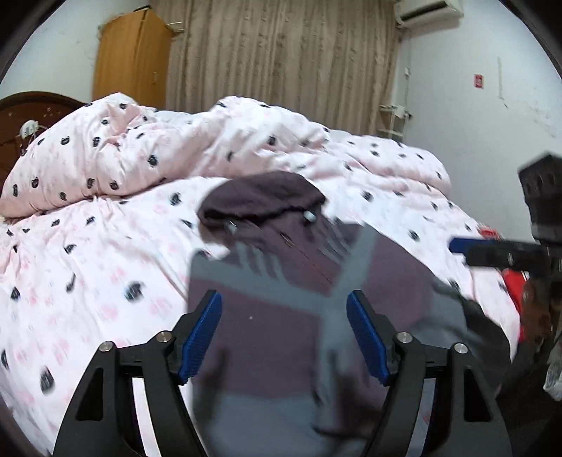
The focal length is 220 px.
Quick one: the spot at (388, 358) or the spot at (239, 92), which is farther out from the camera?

spot at (239, 92)

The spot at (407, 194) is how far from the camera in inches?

20.9

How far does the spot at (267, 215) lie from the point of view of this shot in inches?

14.1

